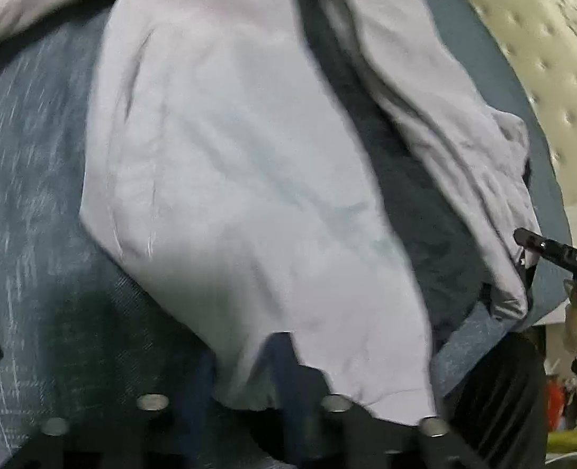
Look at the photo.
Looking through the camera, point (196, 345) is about 6 in away.
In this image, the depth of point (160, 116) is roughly 6 in.
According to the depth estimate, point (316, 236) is 7 in from the camera.
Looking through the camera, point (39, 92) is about 5 in away.
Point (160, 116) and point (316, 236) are 4 in apart.
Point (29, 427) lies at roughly 3 in from the camera.
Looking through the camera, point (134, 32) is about 6 in away.
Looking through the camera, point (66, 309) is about 4 in away.
